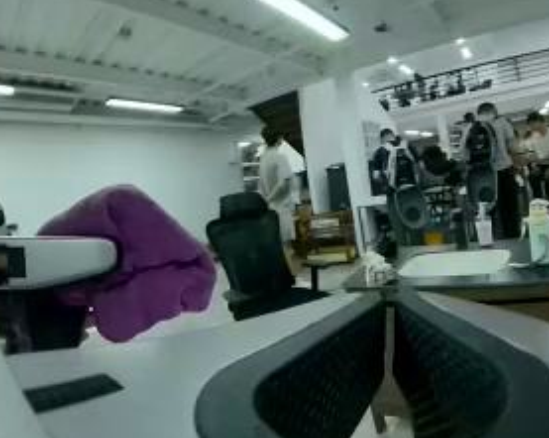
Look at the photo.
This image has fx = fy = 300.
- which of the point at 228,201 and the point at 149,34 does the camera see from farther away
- The point at 149,34.
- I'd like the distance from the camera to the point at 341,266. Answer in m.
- 3.66 m.
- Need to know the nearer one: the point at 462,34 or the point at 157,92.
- The point at 462,34.
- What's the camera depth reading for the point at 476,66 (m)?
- 3.41 m.
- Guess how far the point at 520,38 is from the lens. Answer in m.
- 2.90 m.
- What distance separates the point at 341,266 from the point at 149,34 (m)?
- 3.38 m.
